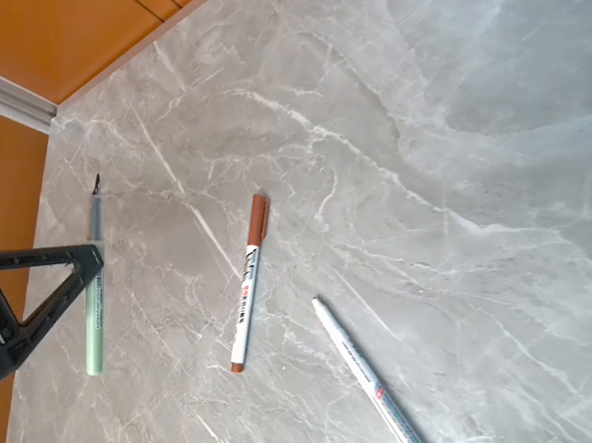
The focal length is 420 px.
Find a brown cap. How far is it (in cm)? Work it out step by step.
Position in the image: (257, 231)
Edges: (255, 245), (262, 196)
Apparent size = √((262 − 255)² + (245 − 196)²) = 49 px
Physical size ≈ 3.9 cm
Distance from the camera = focal length × physical size / apparent size = 420 × 3.9 / 49 = 33.4 cm
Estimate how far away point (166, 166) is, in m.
0.478
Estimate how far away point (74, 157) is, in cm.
64.8
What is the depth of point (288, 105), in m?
0.368
